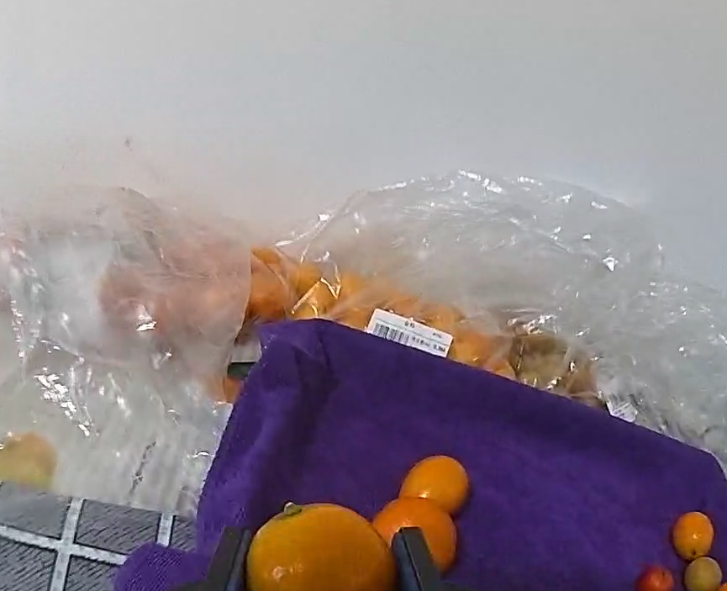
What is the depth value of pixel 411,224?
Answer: 372 millimeters
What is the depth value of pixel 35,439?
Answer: 212 millimeters
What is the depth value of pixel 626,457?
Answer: 324 millimeters
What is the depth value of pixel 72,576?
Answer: 165 millimeters
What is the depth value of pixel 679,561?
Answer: 262 millimeters
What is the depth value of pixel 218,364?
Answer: 270 millimeters
